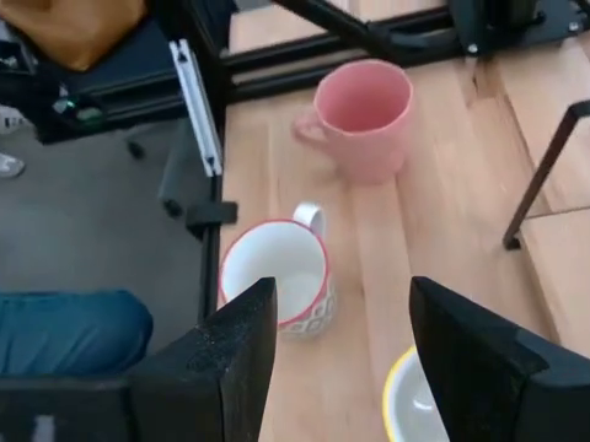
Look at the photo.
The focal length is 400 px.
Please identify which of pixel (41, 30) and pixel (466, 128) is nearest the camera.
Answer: pixel (466, 128)
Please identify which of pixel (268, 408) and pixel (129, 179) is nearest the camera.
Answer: pixel (268, 408)
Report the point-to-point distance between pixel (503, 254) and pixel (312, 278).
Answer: 0.179 m
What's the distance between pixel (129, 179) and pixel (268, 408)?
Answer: 1.463 m
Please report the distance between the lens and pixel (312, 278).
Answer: 0.337 m
